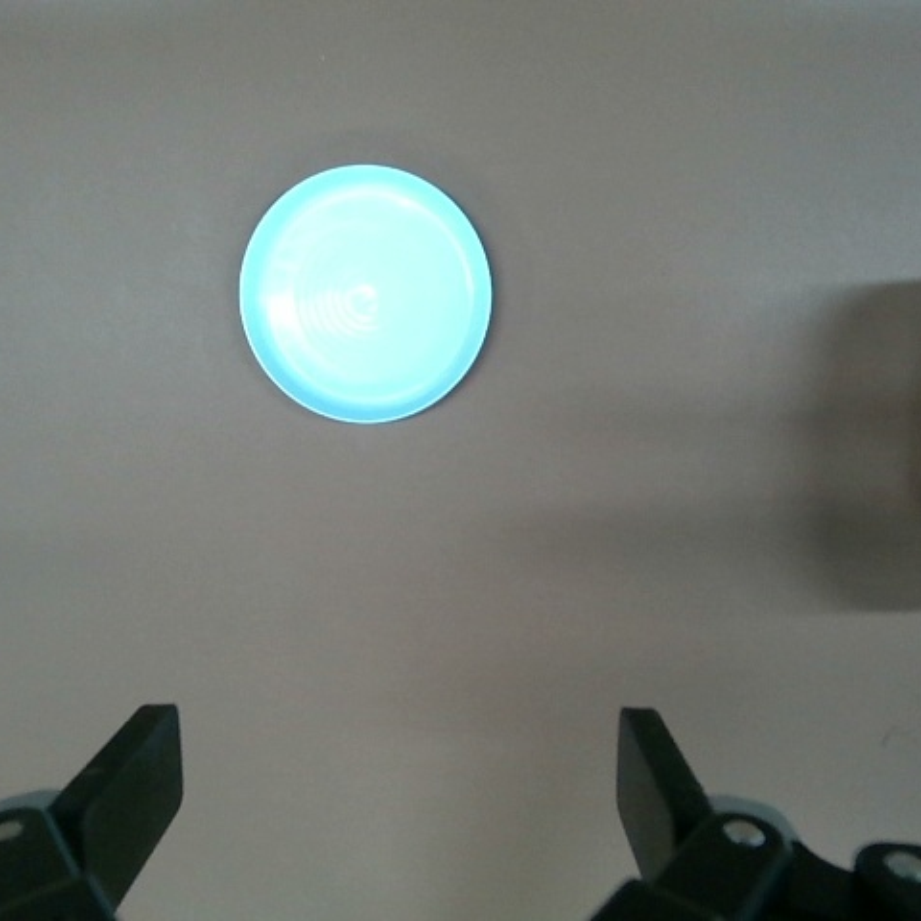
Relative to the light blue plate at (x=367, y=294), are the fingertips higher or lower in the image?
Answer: Lower
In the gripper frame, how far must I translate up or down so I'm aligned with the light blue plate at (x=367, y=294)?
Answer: 0.157 meters up
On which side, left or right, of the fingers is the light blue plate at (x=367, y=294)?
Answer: Left
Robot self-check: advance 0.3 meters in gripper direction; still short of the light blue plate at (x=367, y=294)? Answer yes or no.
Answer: Yes
